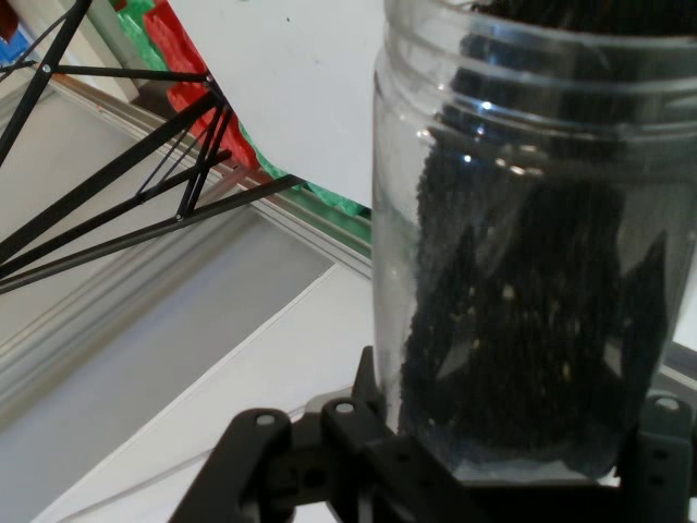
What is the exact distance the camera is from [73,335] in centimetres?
104.3

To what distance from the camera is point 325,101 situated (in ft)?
1.806

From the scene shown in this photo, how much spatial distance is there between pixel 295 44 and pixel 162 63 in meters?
0.672

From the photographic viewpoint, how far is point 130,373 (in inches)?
36.96

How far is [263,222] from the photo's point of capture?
3.564 ft

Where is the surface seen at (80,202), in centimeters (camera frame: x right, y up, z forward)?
(-33.8, 7.4, 83.4)

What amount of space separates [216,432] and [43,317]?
42.5 cm

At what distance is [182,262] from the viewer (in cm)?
109.5

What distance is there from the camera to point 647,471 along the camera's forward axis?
11.1cm

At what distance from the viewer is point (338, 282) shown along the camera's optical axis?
896 millimetres

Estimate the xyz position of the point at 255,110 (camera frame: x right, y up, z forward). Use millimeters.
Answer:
(-101, 162, 709)

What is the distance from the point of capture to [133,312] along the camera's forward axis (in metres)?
1.049

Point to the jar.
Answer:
(535, 241)

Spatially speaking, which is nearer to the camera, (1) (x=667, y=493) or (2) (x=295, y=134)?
(1) (x=667, y=493)

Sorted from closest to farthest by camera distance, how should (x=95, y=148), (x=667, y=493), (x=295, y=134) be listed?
1. (x=667, y=493)
2. (x=295, y=134)
3. (x=95, y=148)

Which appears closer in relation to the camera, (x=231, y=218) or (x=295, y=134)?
(x=295, y=134)

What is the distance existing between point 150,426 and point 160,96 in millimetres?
746

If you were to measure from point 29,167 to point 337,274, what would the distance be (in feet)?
3.402
